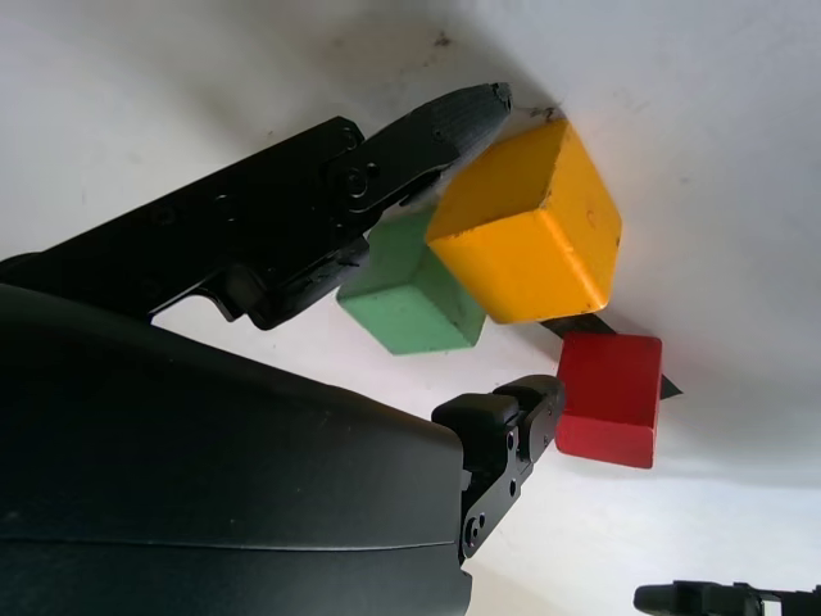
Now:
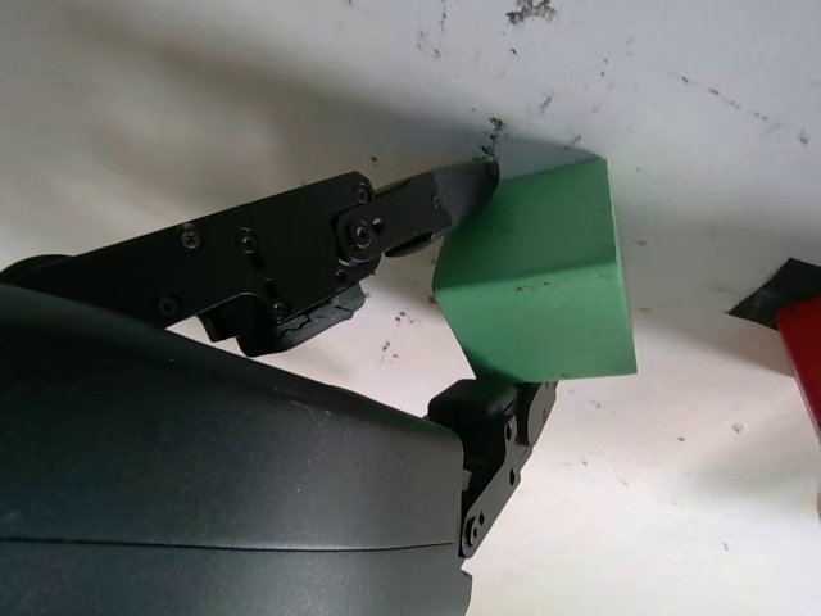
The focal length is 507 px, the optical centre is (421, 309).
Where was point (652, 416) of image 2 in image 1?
[479, 369]
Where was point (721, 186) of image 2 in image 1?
hidden
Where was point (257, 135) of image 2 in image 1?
[243, 91]
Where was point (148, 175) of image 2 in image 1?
[141, 78]
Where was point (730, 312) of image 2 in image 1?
[540, 323]
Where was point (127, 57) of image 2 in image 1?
out of view
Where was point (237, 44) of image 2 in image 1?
[246, 29]
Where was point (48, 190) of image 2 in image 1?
[40, 48]
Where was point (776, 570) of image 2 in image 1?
[537, 487]
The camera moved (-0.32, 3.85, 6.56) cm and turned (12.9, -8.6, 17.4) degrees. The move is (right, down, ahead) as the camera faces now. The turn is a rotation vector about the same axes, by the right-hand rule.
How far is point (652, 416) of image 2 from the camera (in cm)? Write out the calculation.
In image 1: (479, 369)
Lens distortion: small
Corrected for the turn = (479, 369) rotated by (-12.9, 8.6, -17.4) degrees = (597, 458)
Shift in x = 597 - 652 = -55 px
Pixels from centre = 597 - 421 = 176 px
Depth = (focal length · move right - pixels from centre · move ahead) / shift = (507 · (-0.32) - 176 · 6.56) / (-55) = (-162.24 - 1154.56) / (-55) = -1316.8 / (-55) = 23.9 cm
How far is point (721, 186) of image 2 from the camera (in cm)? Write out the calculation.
In image 1: hidden, so can't triangulate
Depth ≈ 14.9 cm
